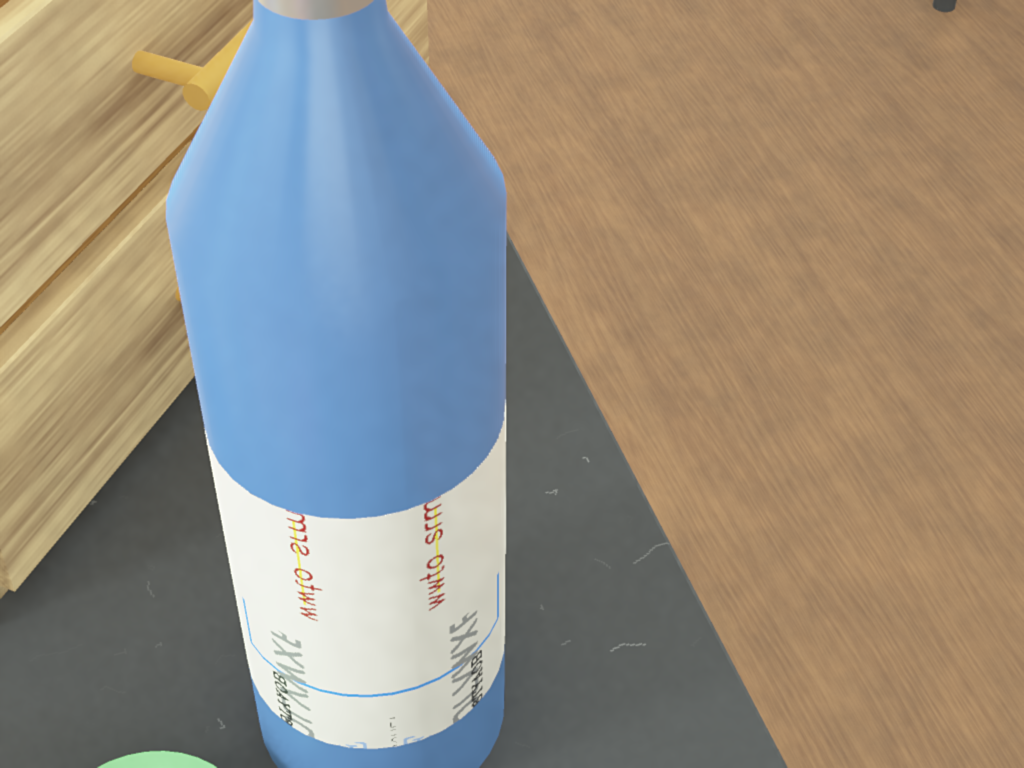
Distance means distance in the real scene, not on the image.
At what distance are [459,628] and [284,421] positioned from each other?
0.11 m

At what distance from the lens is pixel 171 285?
64.6 centimetres

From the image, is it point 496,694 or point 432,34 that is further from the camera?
point 432,34

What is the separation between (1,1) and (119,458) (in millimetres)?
203

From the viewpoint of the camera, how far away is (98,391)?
24.35 inches

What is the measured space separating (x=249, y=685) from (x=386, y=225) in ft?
0.85

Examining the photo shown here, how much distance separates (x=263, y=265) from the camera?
39.2 centimetres

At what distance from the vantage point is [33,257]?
1.816 ft

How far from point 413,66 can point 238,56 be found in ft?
0.14

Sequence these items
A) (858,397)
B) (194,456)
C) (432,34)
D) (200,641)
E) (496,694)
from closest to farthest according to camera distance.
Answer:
1. (496,694)
2. (200,641)
3. (194,456)
4. (858,397)
5. (432,34)

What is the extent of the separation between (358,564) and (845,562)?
101.0 centimetres

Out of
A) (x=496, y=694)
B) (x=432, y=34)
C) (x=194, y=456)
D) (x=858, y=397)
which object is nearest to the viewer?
(x=496, y=694)

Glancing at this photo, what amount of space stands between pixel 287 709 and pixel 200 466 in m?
0.17

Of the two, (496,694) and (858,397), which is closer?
(496,694)

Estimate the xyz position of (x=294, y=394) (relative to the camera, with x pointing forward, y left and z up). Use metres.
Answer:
(0.415, 0.055, -0.003)

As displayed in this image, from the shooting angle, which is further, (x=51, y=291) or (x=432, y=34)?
(x=432, y=34)

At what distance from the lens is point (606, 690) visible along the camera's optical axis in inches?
23.36

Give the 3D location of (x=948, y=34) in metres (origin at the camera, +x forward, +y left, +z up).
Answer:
(1.988, -0.532, 0.426)

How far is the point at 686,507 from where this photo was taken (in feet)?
4.77

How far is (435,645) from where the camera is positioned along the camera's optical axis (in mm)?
500

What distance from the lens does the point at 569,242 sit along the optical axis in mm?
1709

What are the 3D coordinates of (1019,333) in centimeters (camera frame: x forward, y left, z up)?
(161.5, -50.2, 5.0)

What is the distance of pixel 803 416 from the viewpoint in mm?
1533
